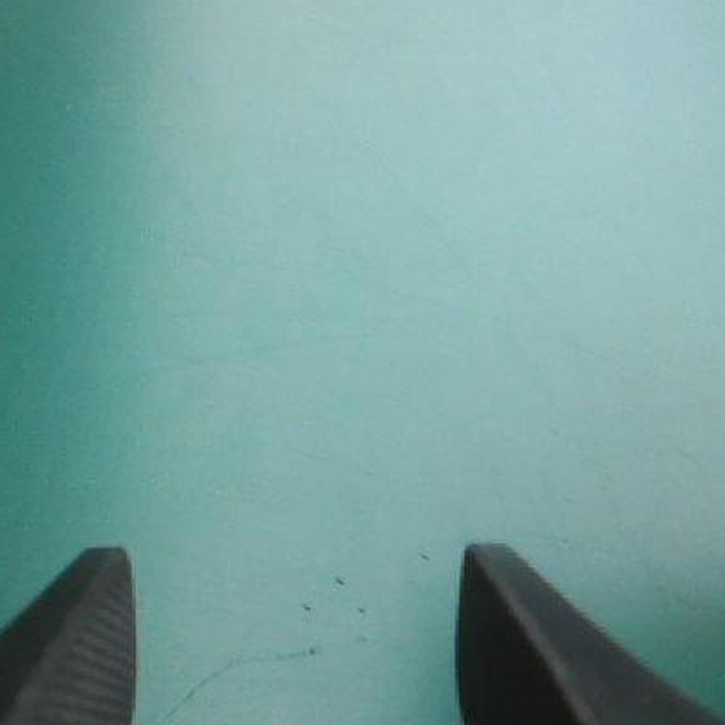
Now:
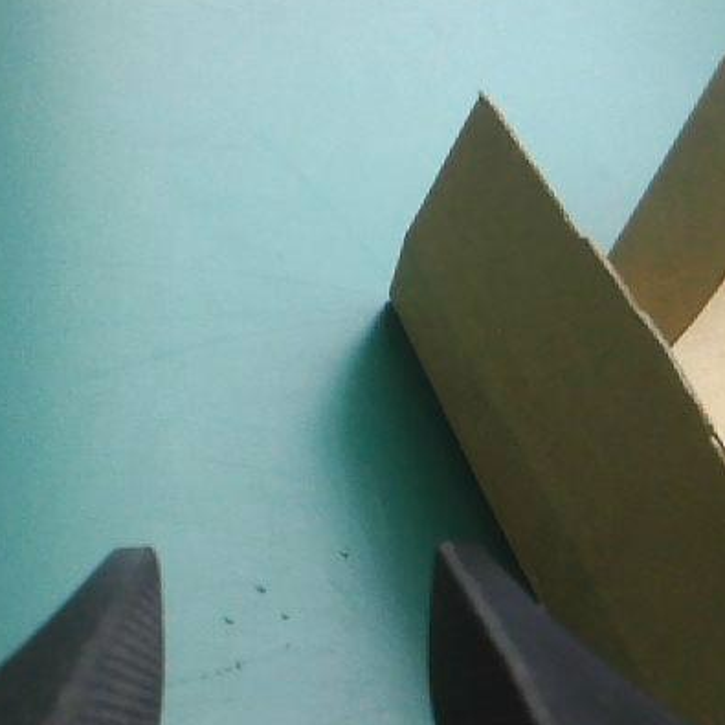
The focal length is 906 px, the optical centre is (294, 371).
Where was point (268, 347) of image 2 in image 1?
[365, 351]
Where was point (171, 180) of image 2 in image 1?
[285, 186]
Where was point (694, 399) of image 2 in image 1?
moved
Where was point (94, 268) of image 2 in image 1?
[206, 261]
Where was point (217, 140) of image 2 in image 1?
[332, 152]
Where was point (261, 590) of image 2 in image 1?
[339, 581]
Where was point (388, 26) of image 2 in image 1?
[506, 58]
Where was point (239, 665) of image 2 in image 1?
[314, 650]
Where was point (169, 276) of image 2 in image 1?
[276, 274]
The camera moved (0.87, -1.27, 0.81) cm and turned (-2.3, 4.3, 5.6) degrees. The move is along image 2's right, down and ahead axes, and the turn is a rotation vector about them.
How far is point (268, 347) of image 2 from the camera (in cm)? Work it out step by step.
Match in image 1: (365, 351)
Lens distortion: small
Without the rotation = (365, 351) rotated by (2.3, -4.3, -5.6) degrees = (293, 311)
Disparity in y = 311 − 347 = -36 px
Pixels from centre = 311 − 371 = -60 px
Depth = (focal length × move down − pixels from centre × move ahead) ÷ disparity = (906 × (-1.27) − (-60) × 0.81) ÷ (-36) = (-1150.62 − (-48.6)) ÷ (-36) = -1102.02 ÷ (-36) = 30.6 cm
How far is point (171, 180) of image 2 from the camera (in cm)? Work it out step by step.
Match in image 1: (285, 186)
Lens distortion: small
Without the rotation = (285, 186) rotated by (2.3, -4.3, -5.6) degrees = (196, 152)
Disparity in y = 152 − 180 = -28 px
Pixels from centre = 152 − 371 = -219 px
Depth = (focal length × move down − pixels from centre × move ahead) ÷ disparity = (906 × (-1.27) − (-219) × 0.81) ÷ (-28) = (-1150.62 − (-177.39)) ÷ (-28) = -973.23 ÷ (-28) = 34.8 cm
